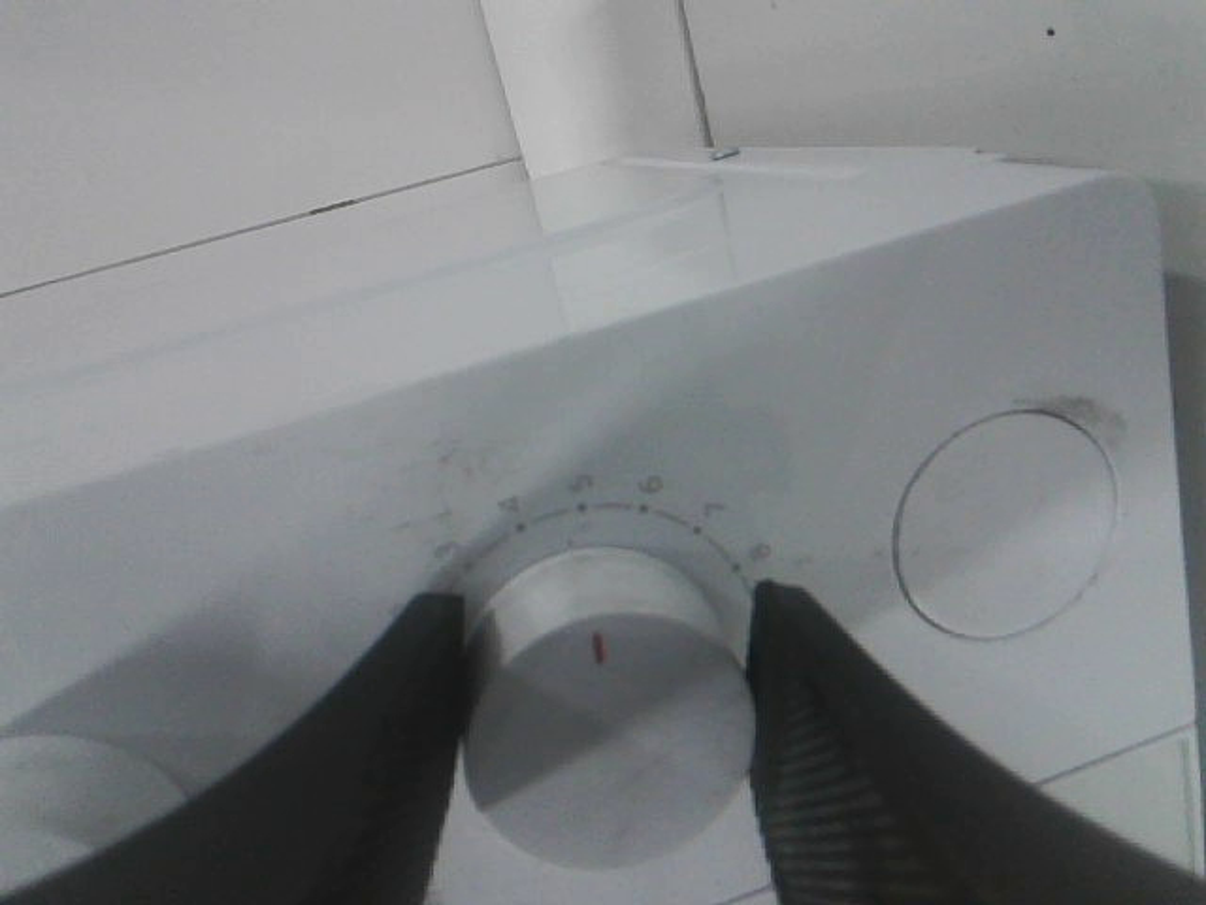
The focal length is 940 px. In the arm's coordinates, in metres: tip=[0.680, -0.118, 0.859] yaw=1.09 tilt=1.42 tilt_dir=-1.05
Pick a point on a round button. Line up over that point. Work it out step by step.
Round button: pixel (1003, 526)
Spot straight below the gripper: (604, 660)
Offset right in the image ≈ -0.003 m
Offset up in the image ≈ -0.012 m, ignoring height (the point only appears above the landing spot because of the viewpoint)
Image right, in the arm's axes = (cos(yaw), sin(yaw)) = (cos(1.09), sin(1.09)) = (0.462, 0.887)
Image up, in the arm's axes = (-sin(yaw), cos(yaw)) = (-0.887, 0.462)
Move = offset right · image right + offset up · image up = -0.003 · (0.462, 0.887) + (-0.012) · (-0.887, 0.462) = (0.009, -0.008) m
New position = tip + move = (0.680, -0.118) + (0.009, -0.008) = (0.689, -0.126) m
Length of the move = √(0.009² + (-0.008)²) = 0.012 m
Already lined up (within 0.02 m)? 0.012 < 0.02, so yes
